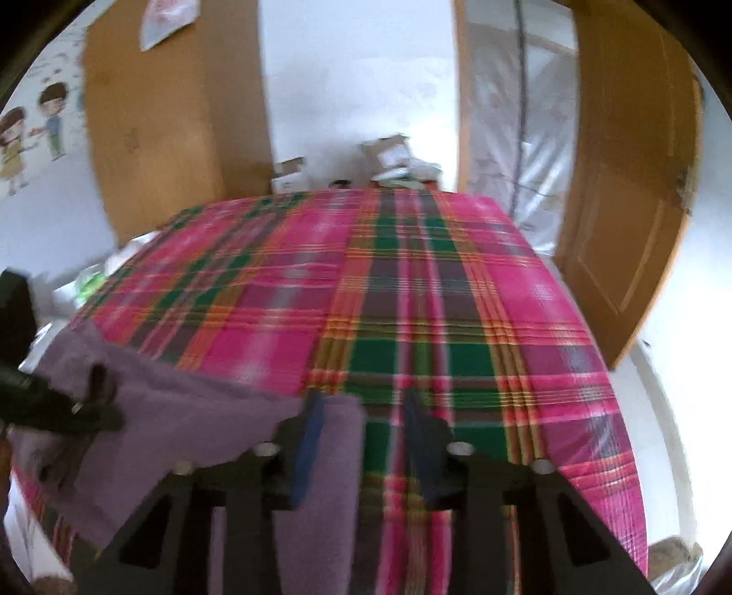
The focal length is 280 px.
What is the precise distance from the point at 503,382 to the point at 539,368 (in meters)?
0.040

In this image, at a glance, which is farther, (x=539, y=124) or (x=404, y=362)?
(x=539, y=124)

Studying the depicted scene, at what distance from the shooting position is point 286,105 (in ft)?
3.599

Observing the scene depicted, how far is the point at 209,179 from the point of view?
85.2cm

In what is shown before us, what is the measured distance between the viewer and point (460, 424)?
167 mm

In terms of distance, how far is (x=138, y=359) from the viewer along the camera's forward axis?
8.05 inches

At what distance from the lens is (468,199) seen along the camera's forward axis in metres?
0.507

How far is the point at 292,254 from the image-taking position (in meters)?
0.353

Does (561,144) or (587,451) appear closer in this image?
(587,451)

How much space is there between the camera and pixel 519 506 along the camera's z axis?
6.2 cm

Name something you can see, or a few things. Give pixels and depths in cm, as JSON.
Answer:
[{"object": "plaid-covered table", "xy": [412, 284], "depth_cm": 28.6}]

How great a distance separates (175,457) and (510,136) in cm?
196.5

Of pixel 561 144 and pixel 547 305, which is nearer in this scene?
pixel 547 305

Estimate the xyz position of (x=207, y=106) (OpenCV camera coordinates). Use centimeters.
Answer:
(-56.0, -77.5, 67.5)

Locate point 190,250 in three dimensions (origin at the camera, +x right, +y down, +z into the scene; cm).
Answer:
(-29.6, -12.2, 40.9)

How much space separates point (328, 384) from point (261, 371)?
57 mm

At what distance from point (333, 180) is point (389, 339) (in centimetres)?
139.3

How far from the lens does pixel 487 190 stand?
5.034 feet
